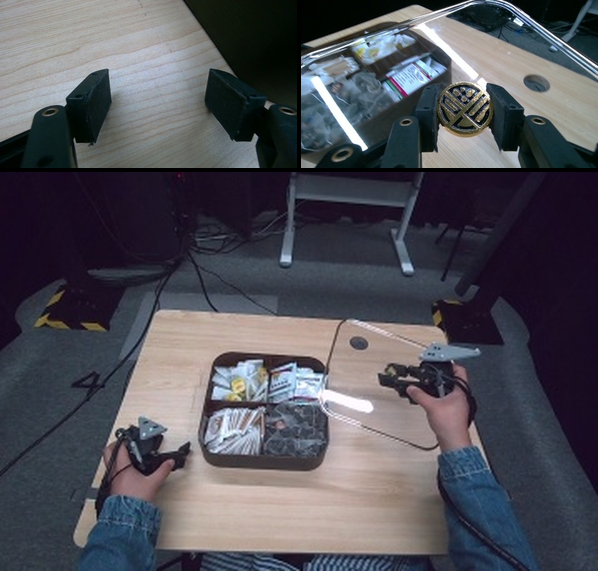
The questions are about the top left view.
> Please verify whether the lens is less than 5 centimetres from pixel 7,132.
no
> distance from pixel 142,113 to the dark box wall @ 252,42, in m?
About 0.080 metres.
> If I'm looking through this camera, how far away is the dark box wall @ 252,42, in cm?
Estimated at 9.0 centimetres.
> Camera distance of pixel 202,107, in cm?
Somewhere near 10.3 centimetres.
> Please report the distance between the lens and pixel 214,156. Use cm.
It's about 9.0 centimetres away.
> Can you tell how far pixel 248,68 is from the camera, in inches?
It's 3.9 inches away.
